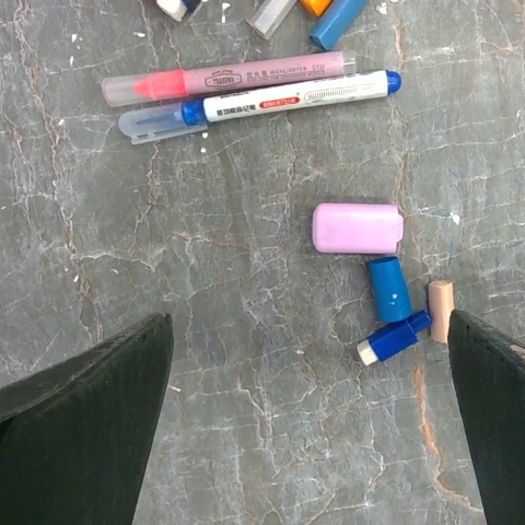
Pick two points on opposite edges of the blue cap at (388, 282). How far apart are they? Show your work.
Physical size: about 3.2 cm
Edges: (383, 257), (396, 320)
Size in the image = sqrt((396 - 383)^2 + (320 - 257)^2) = 64 px
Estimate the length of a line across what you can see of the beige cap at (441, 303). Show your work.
Physical size: about 3.2 cm
Edges: (440, 281), (444, 342)
Size in the image = sqrt((444 - 440)^2 + (342 - 281)^2) = 61 px
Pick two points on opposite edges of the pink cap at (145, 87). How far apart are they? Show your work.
Physical size: about 3.9 cm
Edges: (102, 93), (184, 83)
Size in the image = sqrt((184 - 102)^2 + (93 - 83)^2) = 83 px
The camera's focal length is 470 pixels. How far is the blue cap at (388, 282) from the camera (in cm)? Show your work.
Depth = focal length * physical size / size in the image = 470 * 3.2 / 64 = 23.5 cm
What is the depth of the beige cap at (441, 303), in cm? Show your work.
Depth = focal length * physical size / size in the image = 470 * 3.2 / 61 = 24.7 cm
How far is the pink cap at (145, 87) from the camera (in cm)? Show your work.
Depth = focal length * physical size / size in the image = 470 * 3.9 / 83 = 22.1 cm
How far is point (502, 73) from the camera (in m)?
0.23
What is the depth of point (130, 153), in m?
0.24
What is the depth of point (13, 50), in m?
0.23
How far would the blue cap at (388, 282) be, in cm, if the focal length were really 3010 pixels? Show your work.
Depth = focal length * physical size / size in the image = 3010 * 3.2 / 64 = 150.5 cm
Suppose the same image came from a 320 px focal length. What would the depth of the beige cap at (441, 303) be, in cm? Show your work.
Depth = focal length * physical size / size in the image = 320 * 3.2 / 61 = 16.8 cm
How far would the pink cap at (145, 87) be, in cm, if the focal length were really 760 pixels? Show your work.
Depth = focal length * physical size / size in the image = 760 * 3.9 / 83 = 35.7 cm
